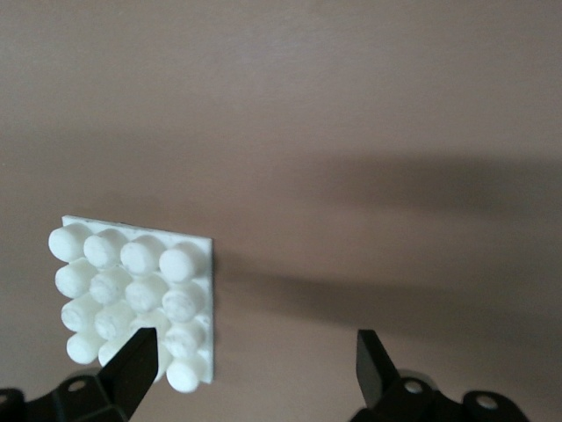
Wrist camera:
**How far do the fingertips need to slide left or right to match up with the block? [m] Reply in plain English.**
Around 0.104 m to the left.

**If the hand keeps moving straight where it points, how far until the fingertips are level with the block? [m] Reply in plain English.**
About 0.093 m along the axis.

